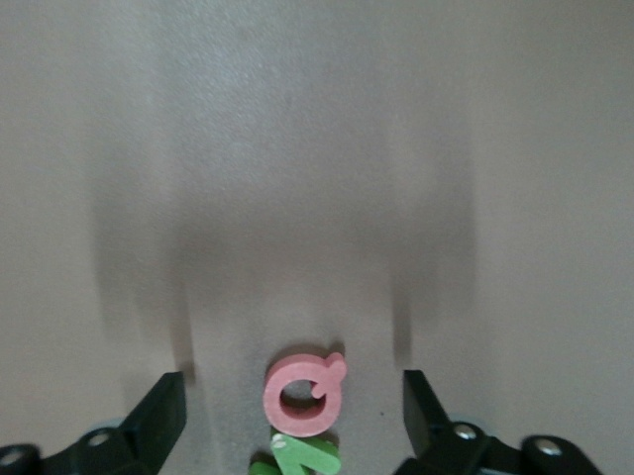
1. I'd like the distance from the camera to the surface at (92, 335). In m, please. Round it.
0.15 m.
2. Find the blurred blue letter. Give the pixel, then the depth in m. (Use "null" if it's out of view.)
null
